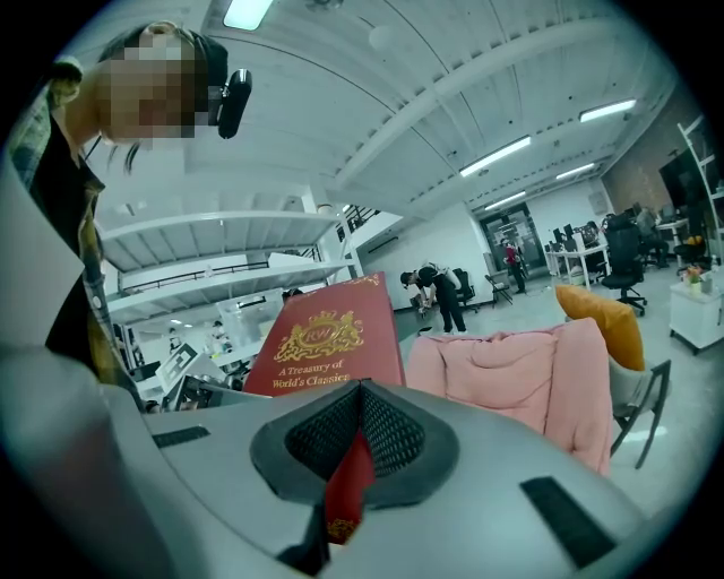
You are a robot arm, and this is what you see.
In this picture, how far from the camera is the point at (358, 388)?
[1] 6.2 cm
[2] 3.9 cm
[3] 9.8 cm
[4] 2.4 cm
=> 3
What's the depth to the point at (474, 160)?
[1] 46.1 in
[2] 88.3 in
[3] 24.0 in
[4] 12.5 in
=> 2
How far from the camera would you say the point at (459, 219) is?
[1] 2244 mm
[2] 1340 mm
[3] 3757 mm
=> 3
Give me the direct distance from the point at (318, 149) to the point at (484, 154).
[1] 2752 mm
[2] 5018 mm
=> 1
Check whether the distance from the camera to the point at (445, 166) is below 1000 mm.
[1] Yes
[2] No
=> 2
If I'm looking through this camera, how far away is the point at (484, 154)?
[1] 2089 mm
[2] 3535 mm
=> 1
